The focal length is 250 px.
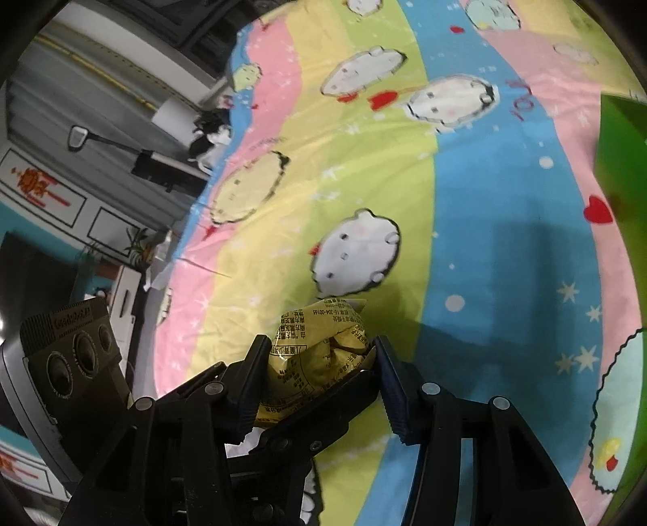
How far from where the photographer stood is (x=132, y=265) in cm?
168.2

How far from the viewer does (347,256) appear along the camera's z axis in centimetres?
18.7

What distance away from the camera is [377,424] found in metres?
0.121

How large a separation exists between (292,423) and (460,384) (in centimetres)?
8.7

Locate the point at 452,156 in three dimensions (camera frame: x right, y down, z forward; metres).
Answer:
(0.103, -0.095, 0.161)

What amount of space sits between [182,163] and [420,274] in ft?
4.438

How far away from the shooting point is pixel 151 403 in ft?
0.202

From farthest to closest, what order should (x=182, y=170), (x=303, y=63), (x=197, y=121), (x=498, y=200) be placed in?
(x=182, y=170) → (x=197, y=121) → (x=303, y=63) → (x=498, y=200)

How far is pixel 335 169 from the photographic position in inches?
9.23

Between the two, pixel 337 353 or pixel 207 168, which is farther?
pixel 207 168

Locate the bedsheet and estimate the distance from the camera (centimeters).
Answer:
(485, 202), 13.5 centimeters

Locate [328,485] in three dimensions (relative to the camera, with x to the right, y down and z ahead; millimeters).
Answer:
(5, 130, 115)

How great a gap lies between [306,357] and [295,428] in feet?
0.097

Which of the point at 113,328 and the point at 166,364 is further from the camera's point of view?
the point at 113,328

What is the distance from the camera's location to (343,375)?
0.100 meters

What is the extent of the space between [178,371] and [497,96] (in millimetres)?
470

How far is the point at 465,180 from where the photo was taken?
14.9 cm

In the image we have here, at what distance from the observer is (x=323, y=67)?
0.359 metres
